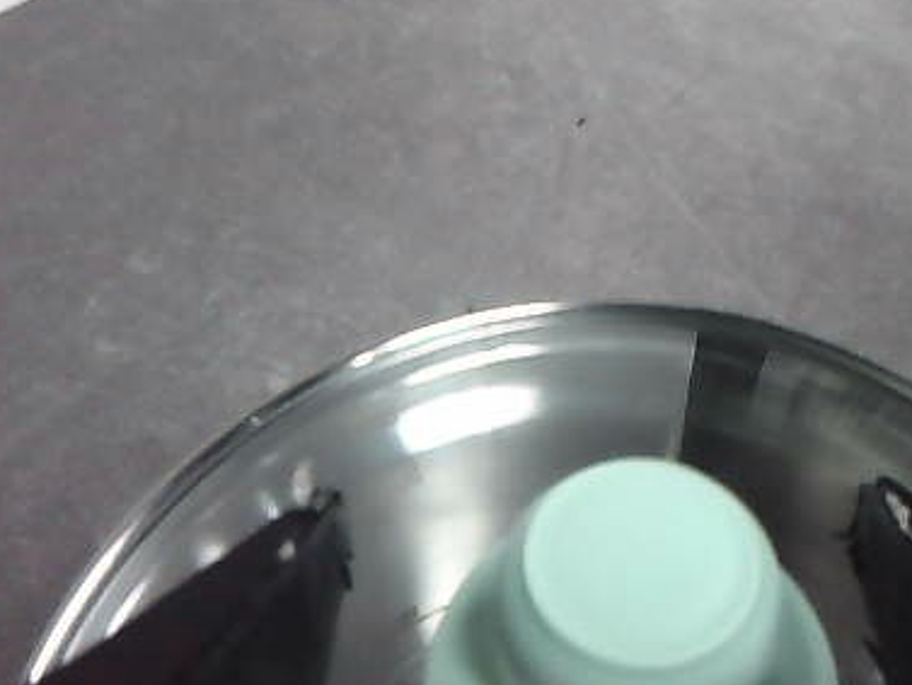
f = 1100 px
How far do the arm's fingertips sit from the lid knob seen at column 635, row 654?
1.7 centimeters.

